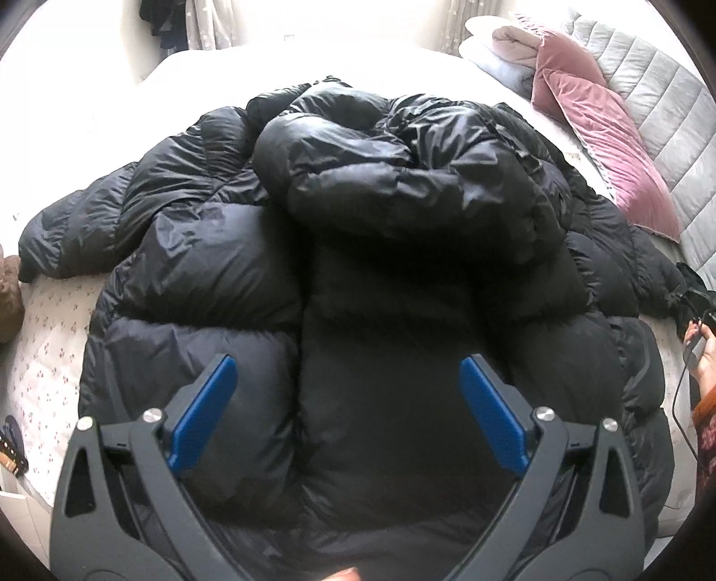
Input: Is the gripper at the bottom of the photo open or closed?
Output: Open
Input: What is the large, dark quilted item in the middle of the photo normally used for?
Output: Keeping someone warm
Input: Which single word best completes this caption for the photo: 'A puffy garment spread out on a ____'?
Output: Bed
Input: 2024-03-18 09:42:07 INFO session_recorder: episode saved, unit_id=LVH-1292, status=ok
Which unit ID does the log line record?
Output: The log line records the unit ID LVH-1292.
Input: Quick one: depth of the spot at pixel x=209, y=384? No need to be exact. Write numbers in words.
Output: Ninety millimetres
Input: Which would the camera see as farther away: the spot at pixel x=344, y=125 or the big black puffer jacket at x=358, y=268?
Output: The spot at pixel x=344, y=125
